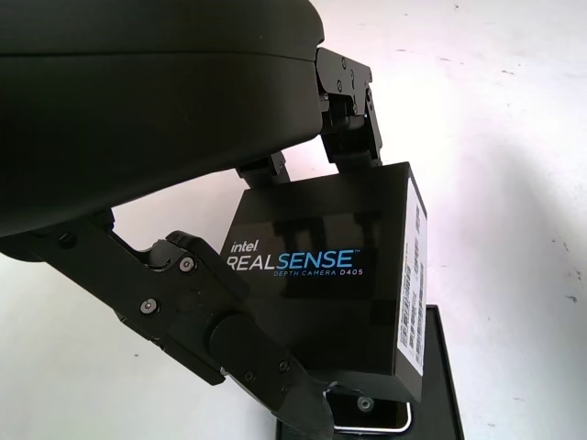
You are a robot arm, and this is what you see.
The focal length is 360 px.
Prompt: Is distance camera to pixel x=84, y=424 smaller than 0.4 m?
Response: yes

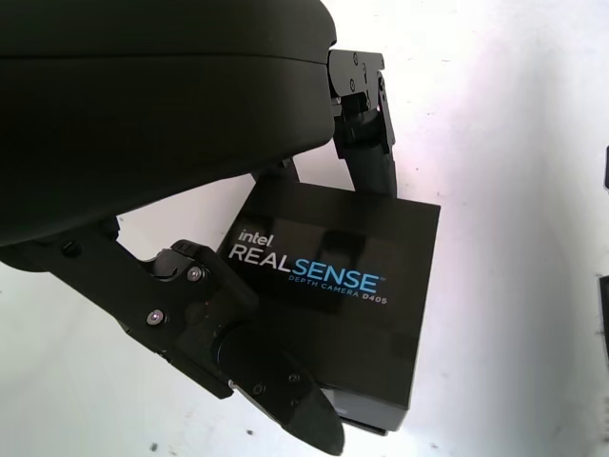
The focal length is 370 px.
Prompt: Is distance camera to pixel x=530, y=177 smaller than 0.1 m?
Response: no

